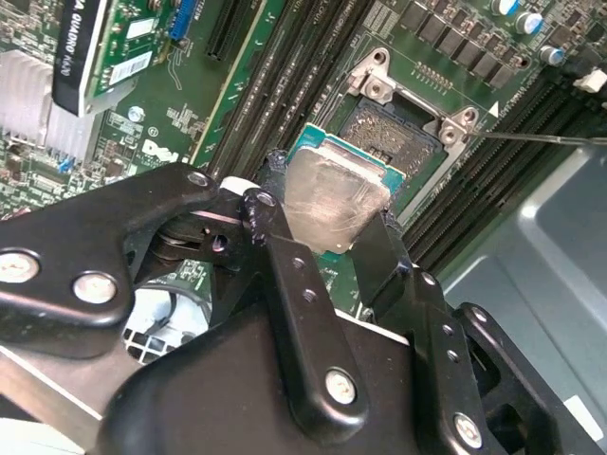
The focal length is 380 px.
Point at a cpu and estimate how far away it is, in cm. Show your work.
Location: (336, 194)
Edge pixels: (286, 170), (369, 218)
Apparent span = √((369 − 286)² + (218 − 170)²) = 96 px
Actual span ≈ 3.9 cm
Distance from the camera = focal length × actual span ÷ apparent span = 380 × 3.9 ÷ 96 = 15.4 cm
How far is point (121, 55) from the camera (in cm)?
12.3
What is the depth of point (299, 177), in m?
0.140
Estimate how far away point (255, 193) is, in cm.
11.3
